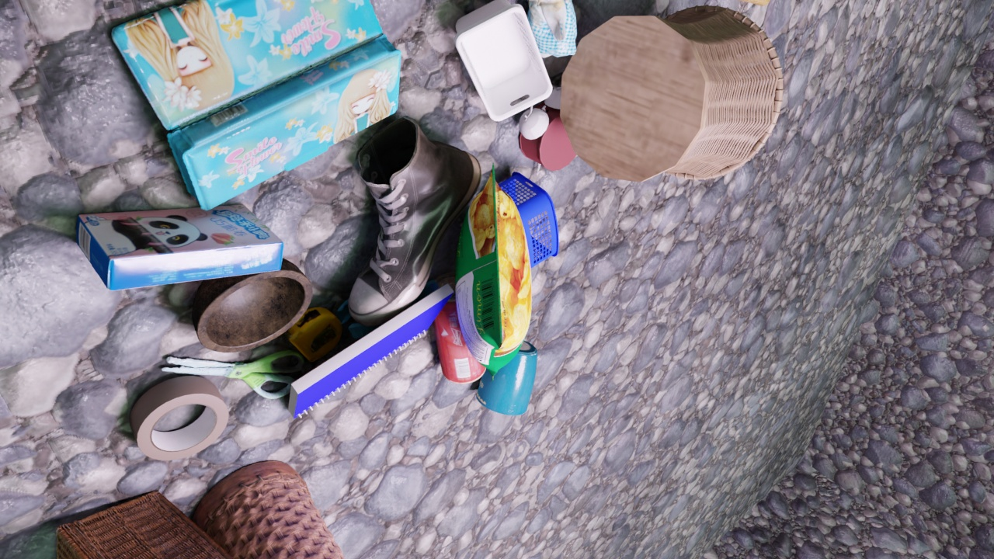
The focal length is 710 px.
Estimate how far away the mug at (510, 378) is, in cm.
114.1
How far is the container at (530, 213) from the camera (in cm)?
95.0
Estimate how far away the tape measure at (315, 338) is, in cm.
84.8
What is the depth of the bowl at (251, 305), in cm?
73.2
